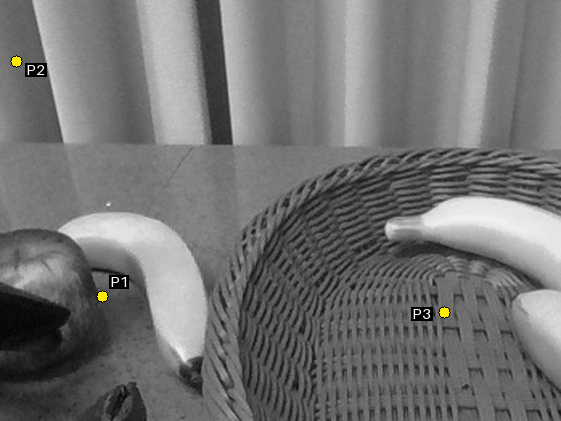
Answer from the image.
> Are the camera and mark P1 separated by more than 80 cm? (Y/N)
N
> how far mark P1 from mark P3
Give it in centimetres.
21.5 cm
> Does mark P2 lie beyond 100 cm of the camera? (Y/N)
N
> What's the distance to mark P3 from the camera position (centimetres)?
36.3 cm
